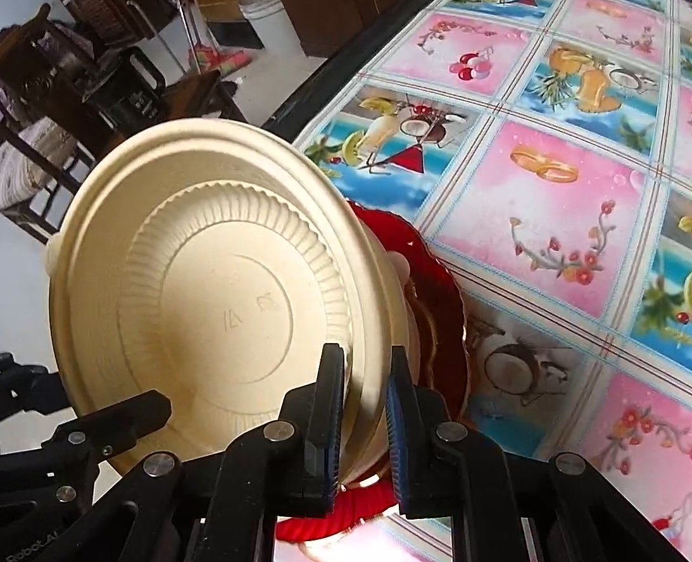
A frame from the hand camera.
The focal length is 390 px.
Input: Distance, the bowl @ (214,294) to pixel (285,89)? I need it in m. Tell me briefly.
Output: The distance is about 1.674m.
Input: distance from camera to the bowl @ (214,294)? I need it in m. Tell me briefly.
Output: Depth: 0.160m.
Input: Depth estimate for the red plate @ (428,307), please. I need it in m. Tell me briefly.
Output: About 0.191m.
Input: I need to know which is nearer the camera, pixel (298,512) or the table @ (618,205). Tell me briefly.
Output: The closer one is pixel (298,512).
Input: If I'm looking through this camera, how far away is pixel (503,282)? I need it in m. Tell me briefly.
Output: About 0.228m.
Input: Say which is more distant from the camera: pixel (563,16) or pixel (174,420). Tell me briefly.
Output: Looks like pixel (563,16).
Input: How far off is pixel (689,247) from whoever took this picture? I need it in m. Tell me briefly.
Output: That's 0.191m.
